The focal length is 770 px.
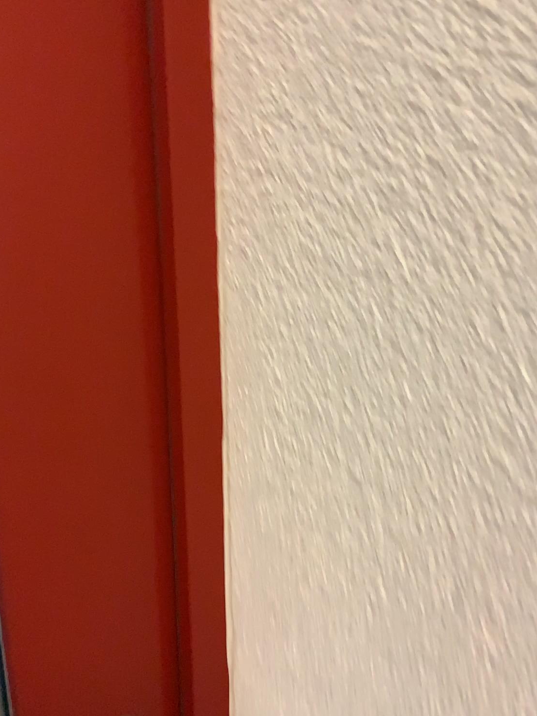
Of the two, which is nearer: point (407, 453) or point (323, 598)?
point (407, 453)

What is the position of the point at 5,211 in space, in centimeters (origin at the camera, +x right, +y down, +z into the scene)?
(-14, -8, 40)

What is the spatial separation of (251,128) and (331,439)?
0.17 m

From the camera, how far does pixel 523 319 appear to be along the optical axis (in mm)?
292

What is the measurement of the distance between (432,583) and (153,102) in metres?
0.29

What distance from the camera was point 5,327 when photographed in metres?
0.41

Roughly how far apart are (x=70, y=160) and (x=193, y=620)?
12.3 inches

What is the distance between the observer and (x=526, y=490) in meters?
0.30

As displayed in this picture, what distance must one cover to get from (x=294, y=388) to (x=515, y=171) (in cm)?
18

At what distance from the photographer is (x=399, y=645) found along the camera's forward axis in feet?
1.26

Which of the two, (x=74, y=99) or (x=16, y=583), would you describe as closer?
(x=74, y=99)

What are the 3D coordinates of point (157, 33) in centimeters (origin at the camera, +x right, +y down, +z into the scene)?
(-6, -17, 41)

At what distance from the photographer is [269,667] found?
0.49m

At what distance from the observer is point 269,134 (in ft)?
1.32

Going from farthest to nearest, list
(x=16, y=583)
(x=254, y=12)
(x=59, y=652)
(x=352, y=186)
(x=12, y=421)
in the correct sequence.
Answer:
(x=59, y=652) → (x=16, y=583) → (x=12, y=421) → (x=254, y=12) → (x=352, y=186)

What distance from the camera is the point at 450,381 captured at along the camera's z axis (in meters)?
0.33

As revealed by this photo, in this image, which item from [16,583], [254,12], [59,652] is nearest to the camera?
[254,12]

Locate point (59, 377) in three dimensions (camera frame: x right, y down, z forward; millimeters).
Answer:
(-120, 11, 439)

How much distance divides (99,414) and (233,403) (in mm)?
82

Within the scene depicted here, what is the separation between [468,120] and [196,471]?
288 mm

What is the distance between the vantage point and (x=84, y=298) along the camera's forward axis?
0.44 m

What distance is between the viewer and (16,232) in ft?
1.34
